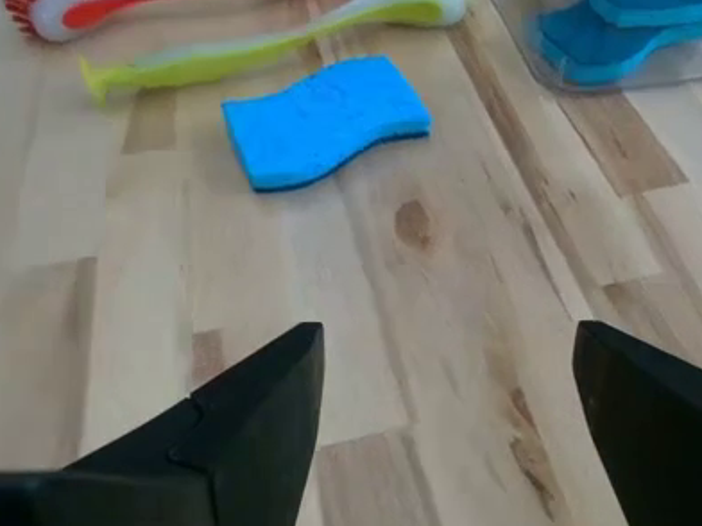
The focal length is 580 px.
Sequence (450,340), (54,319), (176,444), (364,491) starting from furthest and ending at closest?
(54,319), (450,340), (364,491), (176,444)

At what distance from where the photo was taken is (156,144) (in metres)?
0.342

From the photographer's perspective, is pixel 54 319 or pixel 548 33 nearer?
pixel 54 319

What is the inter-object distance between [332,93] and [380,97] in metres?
0.028

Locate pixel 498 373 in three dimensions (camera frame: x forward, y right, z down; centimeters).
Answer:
(24.2, 6.3, 4.6)

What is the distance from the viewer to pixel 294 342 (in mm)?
96

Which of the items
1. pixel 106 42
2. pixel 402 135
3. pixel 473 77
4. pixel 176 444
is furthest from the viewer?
pixel 106 42

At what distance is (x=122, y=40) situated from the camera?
0.408 m

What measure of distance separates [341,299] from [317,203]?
62 mm

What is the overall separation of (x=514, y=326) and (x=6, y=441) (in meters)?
0.214

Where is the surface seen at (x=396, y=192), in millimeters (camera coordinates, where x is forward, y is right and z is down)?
(307, 25, -38)

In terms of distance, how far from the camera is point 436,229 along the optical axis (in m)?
0.290

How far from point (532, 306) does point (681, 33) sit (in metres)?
0.236

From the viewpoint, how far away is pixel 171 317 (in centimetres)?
27.2

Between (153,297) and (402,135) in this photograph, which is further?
(402,135)

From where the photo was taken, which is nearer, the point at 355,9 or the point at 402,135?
the point at 402,135

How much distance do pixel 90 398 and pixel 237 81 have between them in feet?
0.699

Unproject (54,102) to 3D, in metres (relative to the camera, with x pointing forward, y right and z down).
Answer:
(0.371, -0.182, -0.100)

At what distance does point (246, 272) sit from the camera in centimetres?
28.3

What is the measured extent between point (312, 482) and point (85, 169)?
0.219 m

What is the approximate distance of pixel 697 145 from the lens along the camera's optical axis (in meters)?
0.311

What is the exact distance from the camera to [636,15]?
33.4 cm

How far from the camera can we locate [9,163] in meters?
0.340
